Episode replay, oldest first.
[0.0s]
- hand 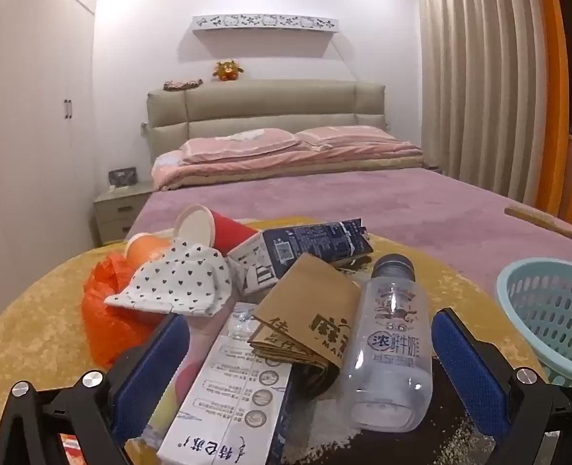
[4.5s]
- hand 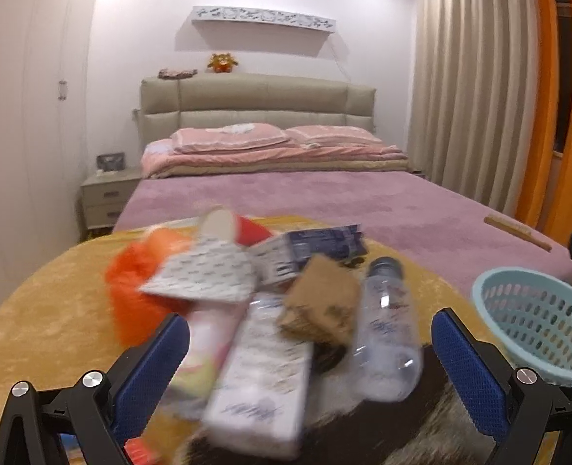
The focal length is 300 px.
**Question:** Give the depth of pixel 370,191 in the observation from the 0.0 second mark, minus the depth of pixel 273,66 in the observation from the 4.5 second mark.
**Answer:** -0.829 m

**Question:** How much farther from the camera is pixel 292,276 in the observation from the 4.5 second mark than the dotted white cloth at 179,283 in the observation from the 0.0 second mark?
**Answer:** 0.031 m

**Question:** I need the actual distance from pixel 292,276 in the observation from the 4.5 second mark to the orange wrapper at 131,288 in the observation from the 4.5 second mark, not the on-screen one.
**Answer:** 0.133 m

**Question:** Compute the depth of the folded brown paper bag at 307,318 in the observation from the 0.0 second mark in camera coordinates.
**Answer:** 0.164 m

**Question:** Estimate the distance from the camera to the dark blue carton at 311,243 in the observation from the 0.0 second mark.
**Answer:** 0.225 m

